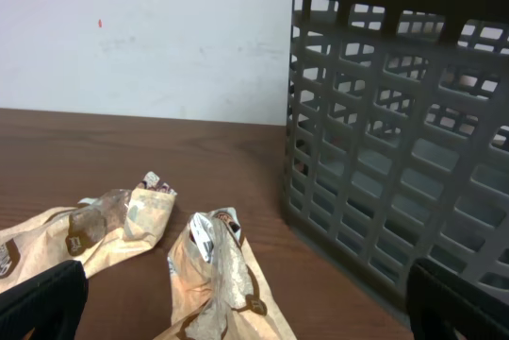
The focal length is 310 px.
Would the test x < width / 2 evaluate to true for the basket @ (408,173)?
No
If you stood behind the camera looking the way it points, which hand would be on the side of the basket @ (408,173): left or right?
Right
